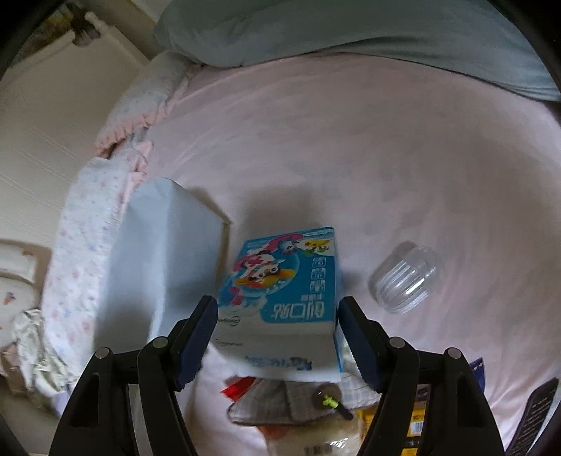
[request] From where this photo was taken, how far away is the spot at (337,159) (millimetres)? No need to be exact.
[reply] Around 257 mm.
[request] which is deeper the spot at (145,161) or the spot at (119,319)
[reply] That would be the spot at (145,161).
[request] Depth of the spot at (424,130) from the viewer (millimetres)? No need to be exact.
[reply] Depth: 222 mm.
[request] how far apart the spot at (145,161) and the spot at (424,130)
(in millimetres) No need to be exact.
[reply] approx 588 mm
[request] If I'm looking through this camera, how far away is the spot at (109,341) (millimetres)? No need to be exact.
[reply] 208 mm or so.
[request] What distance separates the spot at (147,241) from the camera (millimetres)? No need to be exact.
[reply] Somewhere near 301 mm.
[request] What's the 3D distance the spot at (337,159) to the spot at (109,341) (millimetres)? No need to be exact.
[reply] Somewhere around 396 mm.
